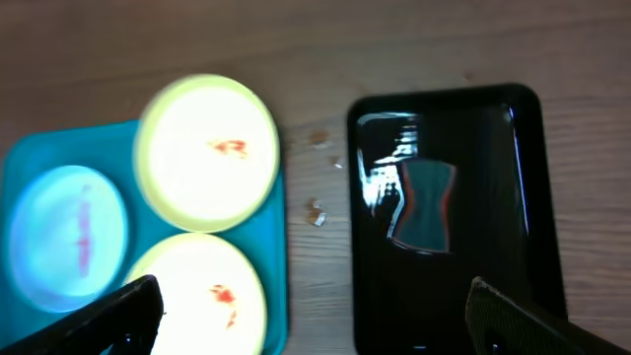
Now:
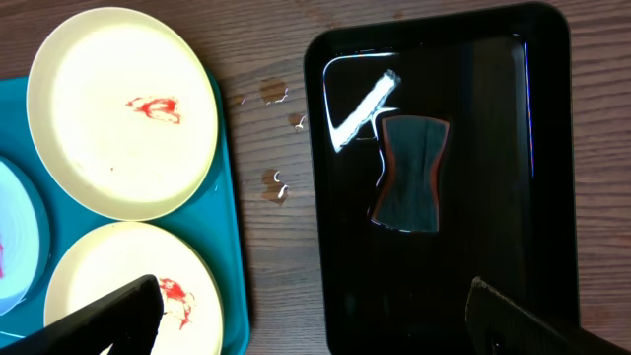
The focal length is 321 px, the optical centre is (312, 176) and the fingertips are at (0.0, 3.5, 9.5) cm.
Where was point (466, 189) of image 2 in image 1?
[471, 219]
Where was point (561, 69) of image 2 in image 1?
[537, 131]
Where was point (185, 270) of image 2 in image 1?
[236, 278]
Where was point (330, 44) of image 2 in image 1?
[364, 106]
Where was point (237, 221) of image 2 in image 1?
[284, 239]
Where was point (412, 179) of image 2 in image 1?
[426, 209]
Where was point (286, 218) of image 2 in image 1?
[322, 239]
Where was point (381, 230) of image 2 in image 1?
[401, 249]
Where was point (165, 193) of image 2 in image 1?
[228, 212]
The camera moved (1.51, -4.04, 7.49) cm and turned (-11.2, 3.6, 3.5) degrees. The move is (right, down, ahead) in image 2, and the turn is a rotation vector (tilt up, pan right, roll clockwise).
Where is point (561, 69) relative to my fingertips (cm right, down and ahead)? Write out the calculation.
Same point in image 1: (537, 131)
Lens distortion: small
With the camera's turn undone = (537, 131) rotated by (11.2, -3.6, -3.5) degrees = (514, 54)
Disparity in x = 514 − 561 = -47 px
Pixels from centre = 514 − 312 = 202 px
Depth = (focal length × move right − pixels from centre × move ahead) ÷ disparity = (321 × 1.51 − 202 × 7.49) ÷ (-47) = (484.71 − 1512.98) ÷ (-47) = -1028.27 ÷ (-47) = 21.9 cm
Right of the camera ≈ 17.3 cm
Down from the camera ≈ -7.4 cm
From the fingertips = (right, down, depth) − fingertips = (17.3, -7.4, 21.9) − (0.0, 3.5, 9.5) = (17.3, -10.9, 12.4) cm
Between the fingers? no
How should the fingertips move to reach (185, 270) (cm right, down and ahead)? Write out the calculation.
Same point in image 1: (236, 278)
Lens distortion: small
With the camera's turn undone = (236, 278) rotated by (11.2, -3.6, -3.5) degrees = (222, 218)
Disparity in y = 218 − 270 = -52 px
Pixels from centre = 218 − 176 = 42 px
Depth = (focal length × move down − pixels from centre × move ahead) ÷ disparity = (321 × (-4.04) − 42 × 7.49) ÷ (-52) = (-1296.84 − 314.58) ÷ (-52) = -1611.42 ÷ (-52) = 31.0 cm
Right of the camera ≈ -12.3 cm
Down from the camera ≈ 9.2 cm
From the fingertips = (right, down, depth) − fingertips = (-12.3, 9.2, 31.0) − (0.0, 3.5, 9.5) = (-12.3, 5.7, 21.5) cm
Between the fingers? no
